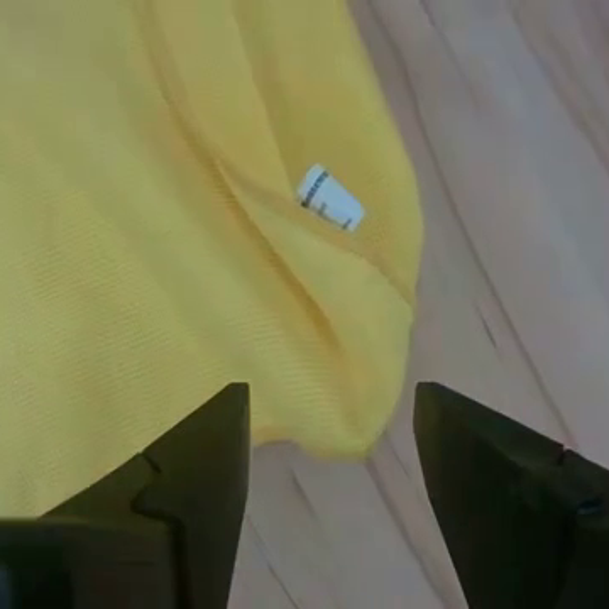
Question: Closer to the jaws, the small white tag or is it the yellow towel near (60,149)?
Answer: the small white tag

